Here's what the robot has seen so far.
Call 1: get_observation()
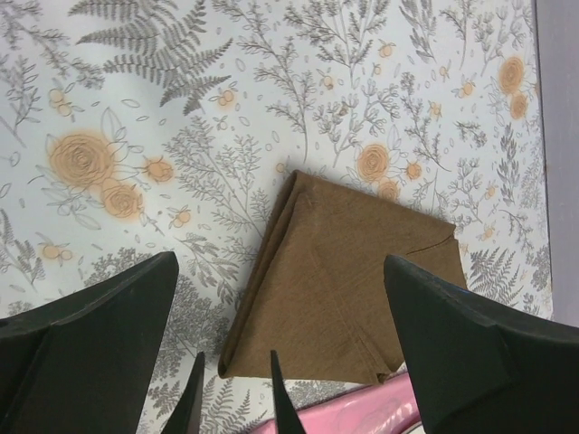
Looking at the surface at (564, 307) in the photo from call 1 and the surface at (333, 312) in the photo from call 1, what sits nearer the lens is the surface at (333, 312) in the photo from call 1.
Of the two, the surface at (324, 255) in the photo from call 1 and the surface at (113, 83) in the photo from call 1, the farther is the surface at (324, 255) in the photo from call 1.
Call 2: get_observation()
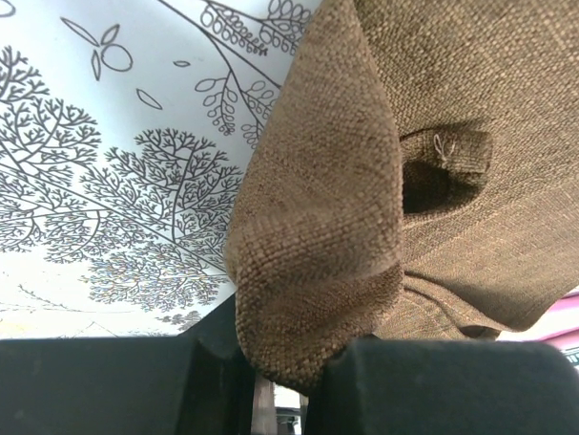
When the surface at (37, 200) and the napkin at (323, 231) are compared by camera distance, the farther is the surface at (37, 200).
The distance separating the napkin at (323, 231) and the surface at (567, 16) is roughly 0.07 metres.
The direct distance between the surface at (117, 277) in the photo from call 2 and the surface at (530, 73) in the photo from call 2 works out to 0.15 metres.
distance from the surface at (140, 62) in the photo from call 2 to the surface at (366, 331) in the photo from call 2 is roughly 0.07 metres
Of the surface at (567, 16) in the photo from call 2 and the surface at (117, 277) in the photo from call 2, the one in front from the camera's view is the surface at (567, 16) in the photo from call 2.
